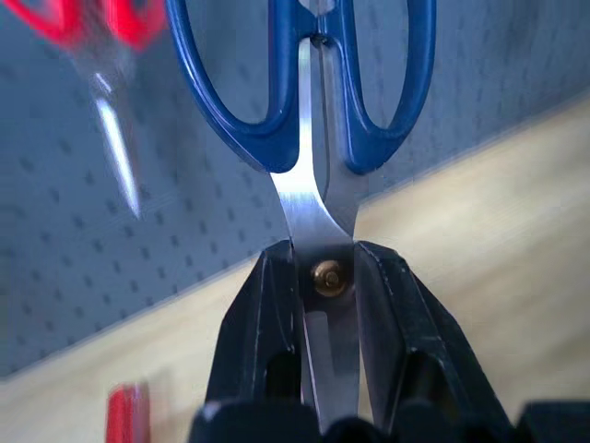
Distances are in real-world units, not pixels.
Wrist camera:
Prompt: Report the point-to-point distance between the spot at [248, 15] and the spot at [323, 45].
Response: 144 millimeters

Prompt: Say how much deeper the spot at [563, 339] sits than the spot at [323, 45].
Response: 114 millimeters

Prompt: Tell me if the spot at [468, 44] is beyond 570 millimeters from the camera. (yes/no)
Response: No

